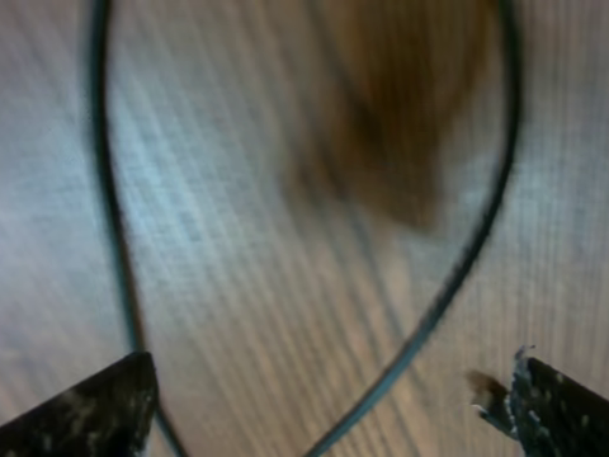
The surface at column 284, row 144 lies at roughly 11.9 cm from the camera.
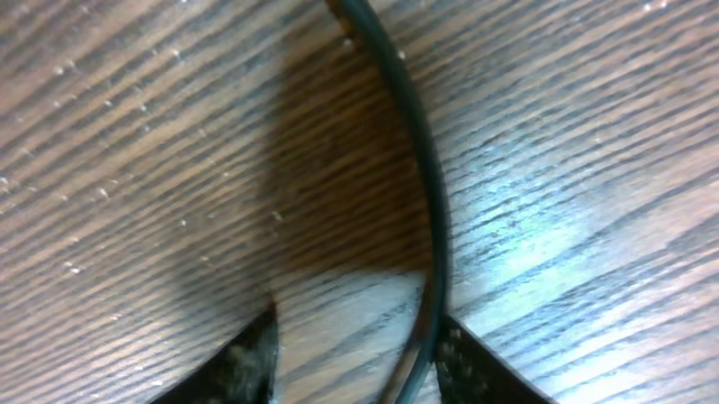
The surface at column 254, row 149 lies at roughly 7.6 cm from the camera.
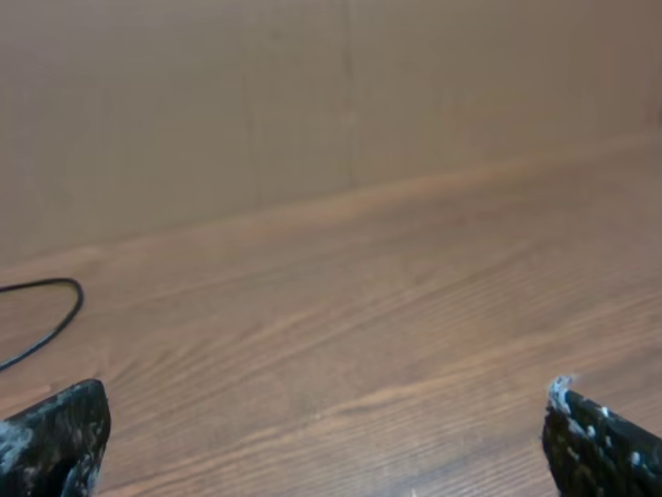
The surface at column 454, row 380 lies at roughly 35.6 cm from the camera.
